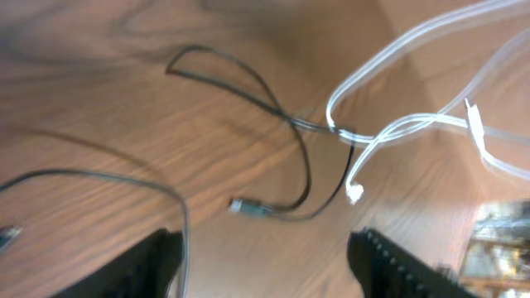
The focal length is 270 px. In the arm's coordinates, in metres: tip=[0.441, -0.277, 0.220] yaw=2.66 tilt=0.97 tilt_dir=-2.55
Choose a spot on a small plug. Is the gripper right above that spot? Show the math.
Small plug: pixel (249, 207)
Going straight down, the gripper lands at: (135, 245)
Gap right in the picture ≈ 0.131 m
Gap up in the picture ≈ 0.050 m
Picture right, in the arm's axes = (cos(yaw), sin(yaw)) = (cos(2.66), sin(2.66)) = (-0.886, 0.463)
Picture up, in the arm's axes = (-sin(yaw), cos(yaw)) = (-0.463, -0.886)
Move = gap right × picture right + gap up × picture up = 0.131 × (-0.886, 0.463) + 0.050 × (-0.463, -0.886) = (-0.139, 0.016) m
Target = tip + move = (0.441, -0.277) + (-0.139, 0.016) = (0.302, -0.261) m
Length of the move = √((-0.139)² + 0.016²) = 0.140 m
Lined up (within 0.02 m)? 0.140 ≥ 0.02, so no
